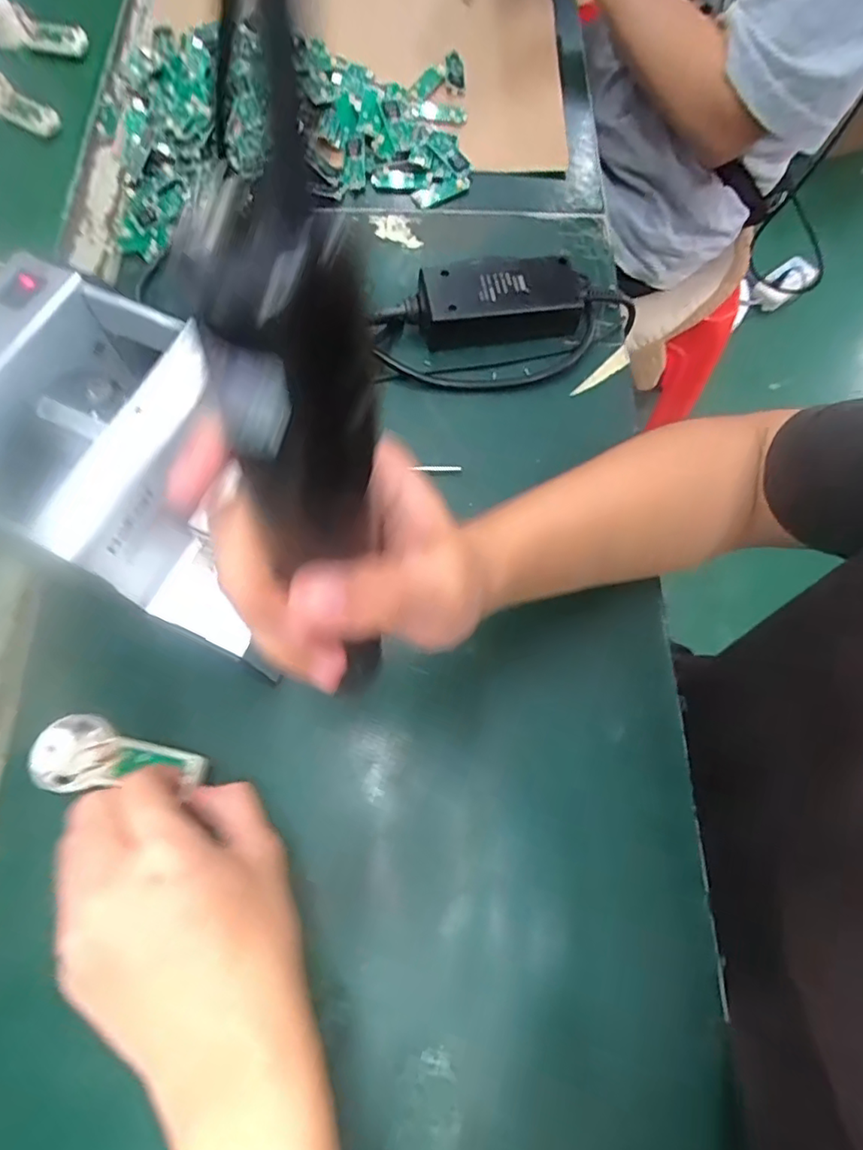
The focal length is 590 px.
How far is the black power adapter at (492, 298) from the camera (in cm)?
43.7
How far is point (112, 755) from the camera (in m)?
0.309
